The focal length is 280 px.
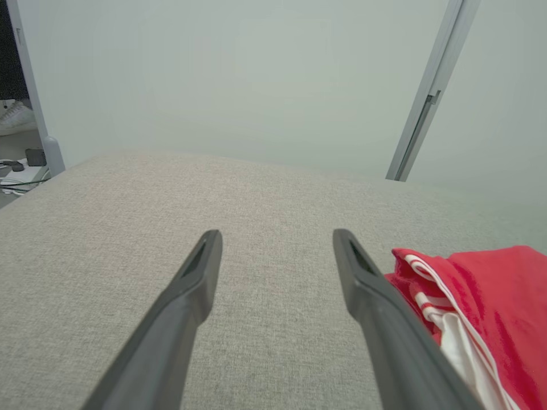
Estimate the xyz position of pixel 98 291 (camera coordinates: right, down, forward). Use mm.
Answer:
(-135, 67, 216)

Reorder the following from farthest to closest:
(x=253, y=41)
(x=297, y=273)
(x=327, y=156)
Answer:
(x=327, y=156) > (x=253, y=41) > (x=297, y=273)

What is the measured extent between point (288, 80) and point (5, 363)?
2.310 ft

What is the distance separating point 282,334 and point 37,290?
19.1 centimetres

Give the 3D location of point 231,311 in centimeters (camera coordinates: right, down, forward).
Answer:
(-3.2, 8.1, 21.1)

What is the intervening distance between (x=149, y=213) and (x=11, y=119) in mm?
1630

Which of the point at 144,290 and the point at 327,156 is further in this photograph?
the point at 327,156

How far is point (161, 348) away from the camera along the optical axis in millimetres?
61

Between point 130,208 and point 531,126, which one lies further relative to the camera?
point 531,126

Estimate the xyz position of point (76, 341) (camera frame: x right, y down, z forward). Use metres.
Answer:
(-0.131, 0.091, 0.182)

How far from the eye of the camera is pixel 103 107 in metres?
0.76

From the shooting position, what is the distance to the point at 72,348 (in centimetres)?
17.8

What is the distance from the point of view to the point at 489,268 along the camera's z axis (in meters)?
0.23

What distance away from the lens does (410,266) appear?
21.0 cm

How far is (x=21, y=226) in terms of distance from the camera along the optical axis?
281 millimetres

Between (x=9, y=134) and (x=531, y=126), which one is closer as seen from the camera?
(x=531, y=126)

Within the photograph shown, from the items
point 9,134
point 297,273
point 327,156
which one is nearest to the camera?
point 297,273

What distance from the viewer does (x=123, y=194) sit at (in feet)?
1.13

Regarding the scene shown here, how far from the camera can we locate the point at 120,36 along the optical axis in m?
0.67

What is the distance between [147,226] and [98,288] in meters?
0.08

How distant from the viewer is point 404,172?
817 mm

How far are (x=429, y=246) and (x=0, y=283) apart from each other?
0.40m

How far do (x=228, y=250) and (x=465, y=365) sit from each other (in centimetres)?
20.3
